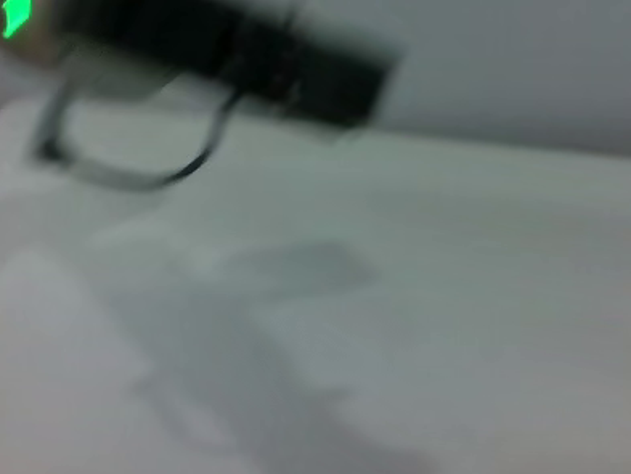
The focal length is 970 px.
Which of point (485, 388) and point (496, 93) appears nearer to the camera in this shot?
point (485, 388)

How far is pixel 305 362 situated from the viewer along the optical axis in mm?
602

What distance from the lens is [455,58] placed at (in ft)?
2.765

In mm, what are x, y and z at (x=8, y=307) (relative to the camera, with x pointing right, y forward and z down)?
(-191, 614, 44)

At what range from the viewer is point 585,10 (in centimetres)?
82.5

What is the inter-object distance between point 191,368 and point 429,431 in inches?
5.67

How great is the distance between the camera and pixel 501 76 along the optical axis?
85.8cm

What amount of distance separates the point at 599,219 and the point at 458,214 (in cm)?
12.0

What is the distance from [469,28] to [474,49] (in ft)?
0.070

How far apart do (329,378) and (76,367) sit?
0.150m

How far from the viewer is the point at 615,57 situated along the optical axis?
857mm

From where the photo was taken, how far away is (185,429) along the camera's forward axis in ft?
1.788

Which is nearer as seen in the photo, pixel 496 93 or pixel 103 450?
pixel 103 450

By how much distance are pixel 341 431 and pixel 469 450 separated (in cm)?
7.4

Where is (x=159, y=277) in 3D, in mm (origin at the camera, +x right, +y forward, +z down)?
(-104, 656, 27)

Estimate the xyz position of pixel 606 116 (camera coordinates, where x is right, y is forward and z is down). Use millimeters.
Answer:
(268, 892, -111)

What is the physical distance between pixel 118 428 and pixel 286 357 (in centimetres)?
11.3

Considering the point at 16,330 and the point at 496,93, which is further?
the point at 496,93

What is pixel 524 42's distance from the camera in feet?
2.752

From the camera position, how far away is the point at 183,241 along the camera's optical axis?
69.2cm

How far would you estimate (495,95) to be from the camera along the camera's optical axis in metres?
0.869
